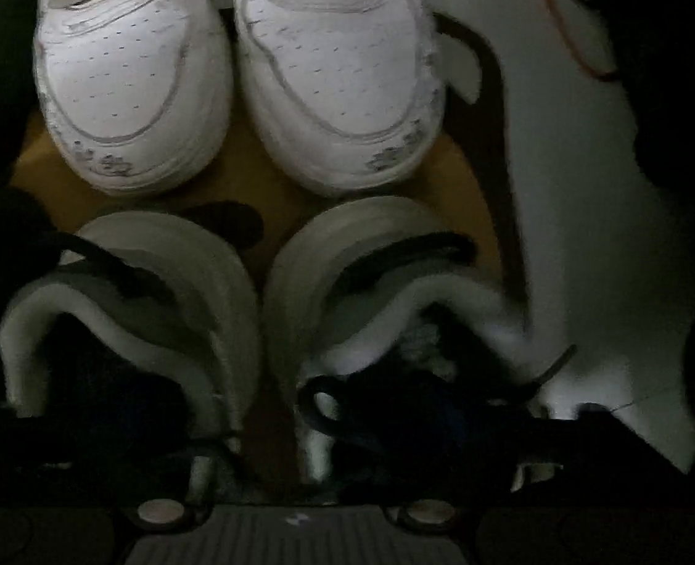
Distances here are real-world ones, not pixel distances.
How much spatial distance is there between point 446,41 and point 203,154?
0.17m

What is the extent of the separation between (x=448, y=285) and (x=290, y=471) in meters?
0.15

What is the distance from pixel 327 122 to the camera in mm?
177

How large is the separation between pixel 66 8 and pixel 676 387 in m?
0.45

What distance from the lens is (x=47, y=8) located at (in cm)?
15.0

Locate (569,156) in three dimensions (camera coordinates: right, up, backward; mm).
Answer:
(146, 80, -268)

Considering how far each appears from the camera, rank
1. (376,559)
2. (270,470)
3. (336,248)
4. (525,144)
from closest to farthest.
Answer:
(376,559)
(336,248)
(270,470)
(525,144)

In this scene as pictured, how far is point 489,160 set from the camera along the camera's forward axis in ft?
0.85

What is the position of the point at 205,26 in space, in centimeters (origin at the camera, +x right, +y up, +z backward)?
(-6.1, 11.5, -17.7)

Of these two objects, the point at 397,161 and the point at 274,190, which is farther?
the point at 274,190

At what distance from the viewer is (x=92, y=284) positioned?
0.12 m

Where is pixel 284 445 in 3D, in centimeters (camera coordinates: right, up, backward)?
(-3.1, -8.3, -22.3)

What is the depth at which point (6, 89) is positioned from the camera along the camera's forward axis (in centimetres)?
18.0

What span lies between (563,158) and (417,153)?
134mm

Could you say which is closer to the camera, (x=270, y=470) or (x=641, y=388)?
(x=270, y=470)

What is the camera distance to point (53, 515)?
5.0cm

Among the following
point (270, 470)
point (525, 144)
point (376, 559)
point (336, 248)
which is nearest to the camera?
point (376, 559)

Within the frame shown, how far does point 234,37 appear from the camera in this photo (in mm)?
202

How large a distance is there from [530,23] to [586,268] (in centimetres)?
16.6

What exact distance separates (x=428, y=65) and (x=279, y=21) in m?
0.07

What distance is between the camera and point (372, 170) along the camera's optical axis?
0.19 m

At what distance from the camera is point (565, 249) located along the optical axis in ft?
0.88
